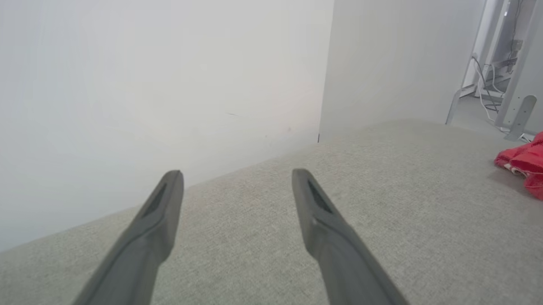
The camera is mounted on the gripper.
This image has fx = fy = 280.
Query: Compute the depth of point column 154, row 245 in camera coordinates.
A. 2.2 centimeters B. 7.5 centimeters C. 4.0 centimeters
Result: B
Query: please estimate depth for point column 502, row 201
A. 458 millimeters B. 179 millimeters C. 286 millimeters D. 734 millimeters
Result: C
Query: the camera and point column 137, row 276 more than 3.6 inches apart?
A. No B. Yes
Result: A
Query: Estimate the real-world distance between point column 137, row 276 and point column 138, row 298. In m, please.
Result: 0.005 meters
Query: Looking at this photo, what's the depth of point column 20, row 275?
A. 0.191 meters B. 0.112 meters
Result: A
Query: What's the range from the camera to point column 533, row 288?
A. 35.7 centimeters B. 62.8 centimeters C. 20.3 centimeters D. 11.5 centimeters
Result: C
